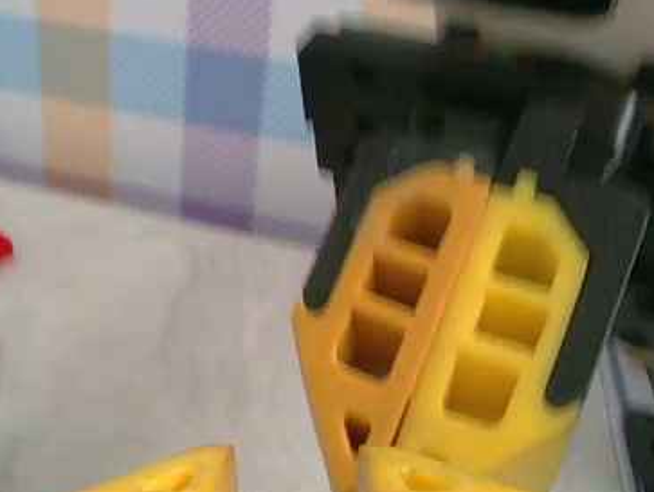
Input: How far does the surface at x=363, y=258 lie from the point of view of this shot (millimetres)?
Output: around 126 millimetres
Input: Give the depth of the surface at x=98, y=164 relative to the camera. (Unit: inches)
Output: around 32.1 inches
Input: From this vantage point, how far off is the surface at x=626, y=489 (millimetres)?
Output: around 486 millimetres
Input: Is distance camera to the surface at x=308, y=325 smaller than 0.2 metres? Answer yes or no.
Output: yes
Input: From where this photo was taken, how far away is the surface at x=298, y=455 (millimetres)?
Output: around 476 millimetres
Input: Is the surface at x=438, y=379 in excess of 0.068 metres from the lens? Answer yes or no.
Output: yes
